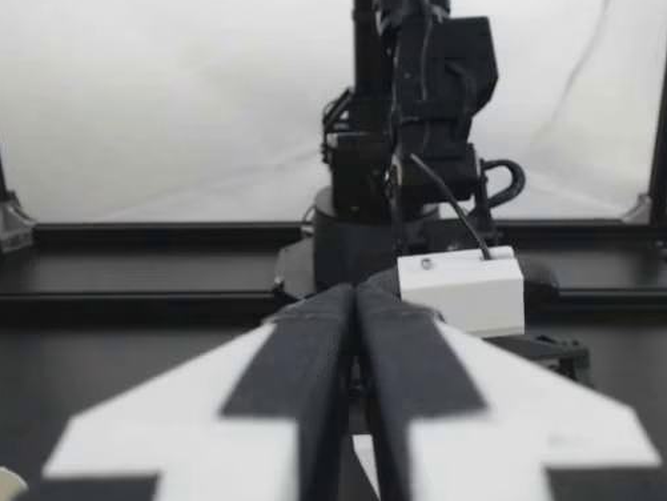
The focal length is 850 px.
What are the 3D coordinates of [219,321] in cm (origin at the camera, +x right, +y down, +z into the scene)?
(-9.7, 6.1, 72.5)

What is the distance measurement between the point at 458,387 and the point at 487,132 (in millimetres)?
823

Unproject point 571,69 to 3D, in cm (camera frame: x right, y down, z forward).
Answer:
(23.8, -18.1, 84.5)

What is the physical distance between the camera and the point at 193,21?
83.0cm

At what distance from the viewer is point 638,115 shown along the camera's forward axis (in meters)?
0.860

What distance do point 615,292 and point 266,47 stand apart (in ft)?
1.326

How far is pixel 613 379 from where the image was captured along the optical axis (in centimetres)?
62.2

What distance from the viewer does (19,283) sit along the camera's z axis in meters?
0.793

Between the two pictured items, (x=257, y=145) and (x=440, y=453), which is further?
(x=257, y=145)

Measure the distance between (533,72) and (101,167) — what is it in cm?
45.2

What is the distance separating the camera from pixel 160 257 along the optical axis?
0.833 meters

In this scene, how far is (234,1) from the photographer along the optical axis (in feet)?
2.693

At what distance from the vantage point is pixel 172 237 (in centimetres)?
86.6

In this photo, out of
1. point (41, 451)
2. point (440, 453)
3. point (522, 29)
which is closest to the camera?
point (440, 453)

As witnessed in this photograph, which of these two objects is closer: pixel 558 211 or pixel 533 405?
pixel 533 405

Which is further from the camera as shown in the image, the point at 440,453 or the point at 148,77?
the point at 148,77

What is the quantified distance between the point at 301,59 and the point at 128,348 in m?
0.335

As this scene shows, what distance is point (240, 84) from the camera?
0.854 m

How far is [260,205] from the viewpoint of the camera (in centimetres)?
90.4

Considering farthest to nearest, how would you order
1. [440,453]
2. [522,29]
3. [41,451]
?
[522,29] > [41,451] > [440,453]

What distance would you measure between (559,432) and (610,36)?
2.748 ft

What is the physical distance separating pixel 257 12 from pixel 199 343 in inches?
13.10

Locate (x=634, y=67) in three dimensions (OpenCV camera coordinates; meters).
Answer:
(0.300, -0.183, 0.841)
